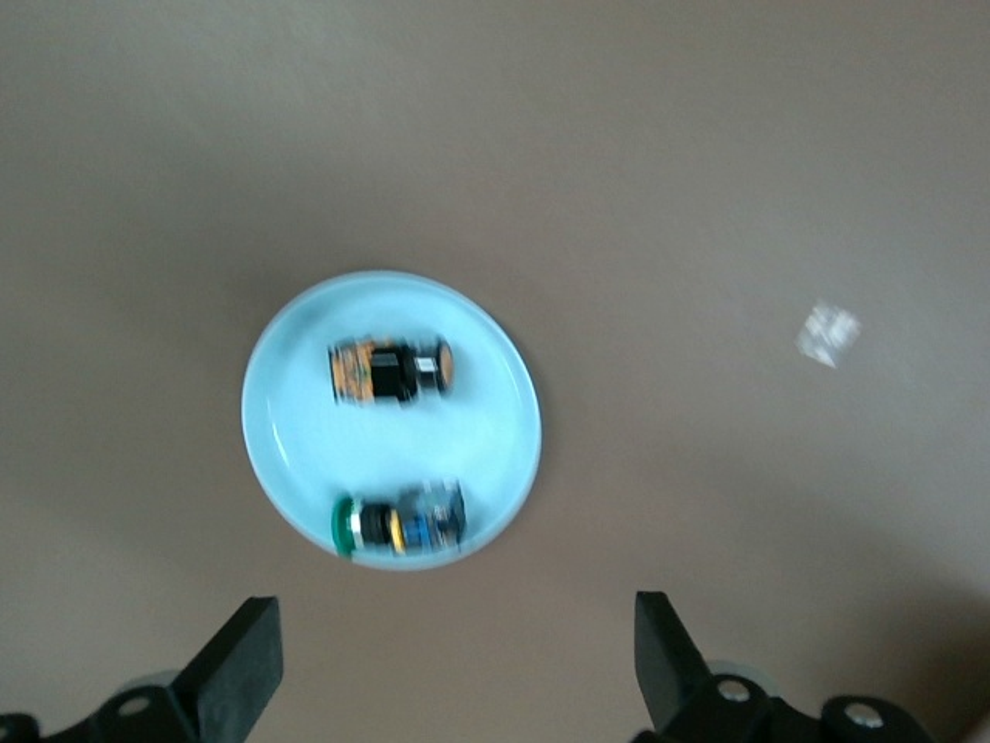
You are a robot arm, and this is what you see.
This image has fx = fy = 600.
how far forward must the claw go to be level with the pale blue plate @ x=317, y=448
Around 22.4 cm
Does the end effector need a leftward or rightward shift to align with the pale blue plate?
Left
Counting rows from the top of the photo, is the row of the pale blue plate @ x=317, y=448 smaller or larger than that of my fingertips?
Smaller
